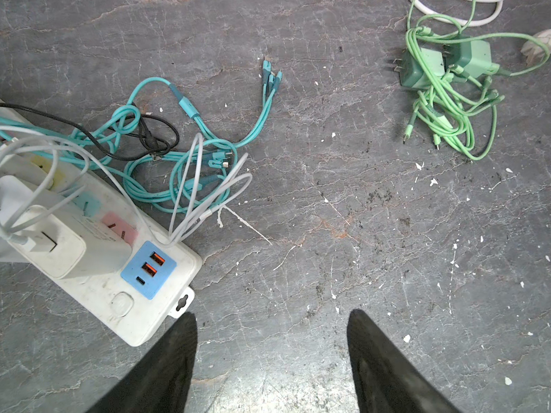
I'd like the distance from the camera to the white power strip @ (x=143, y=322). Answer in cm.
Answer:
19.0 centimetres
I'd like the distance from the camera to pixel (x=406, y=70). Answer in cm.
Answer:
29.6 centimetres
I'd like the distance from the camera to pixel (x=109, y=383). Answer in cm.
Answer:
20.5 centimetres
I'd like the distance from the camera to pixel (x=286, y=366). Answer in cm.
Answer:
22.4 centimetres
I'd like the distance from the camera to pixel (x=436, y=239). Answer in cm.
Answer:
26.7 centimetres
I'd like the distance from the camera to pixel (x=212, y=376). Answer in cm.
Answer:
21.5 centimetres
